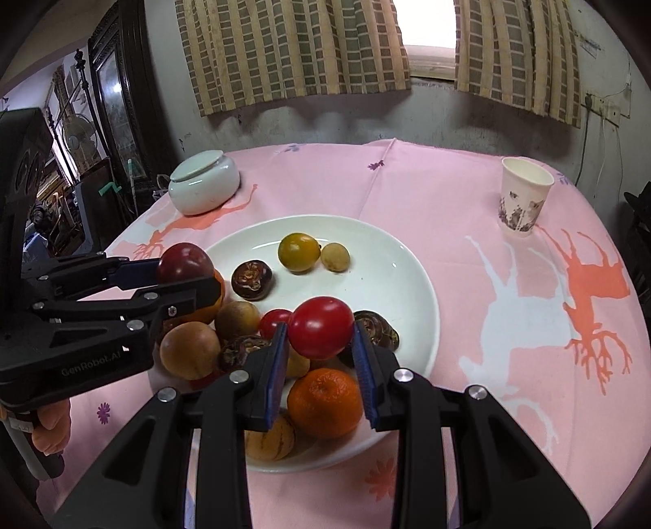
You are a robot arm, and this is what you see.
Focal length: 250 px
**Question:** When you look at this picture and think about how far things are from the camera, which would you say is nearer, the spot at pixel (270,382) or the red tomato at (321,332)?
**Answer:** spot at pixel (270,382)

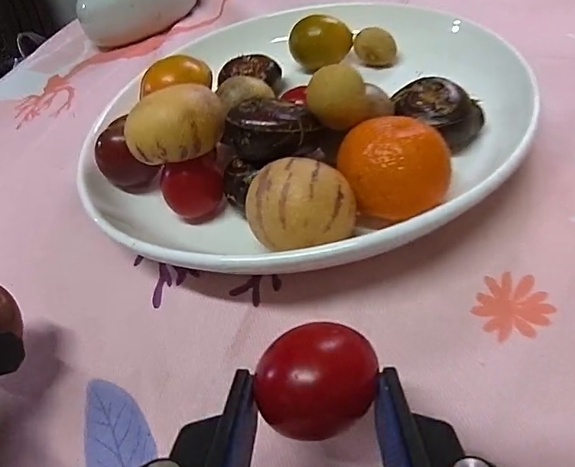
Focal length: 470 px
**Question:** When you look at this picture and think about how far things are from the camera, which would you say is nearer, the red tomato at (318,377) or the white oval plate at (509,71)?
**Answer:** red tomato

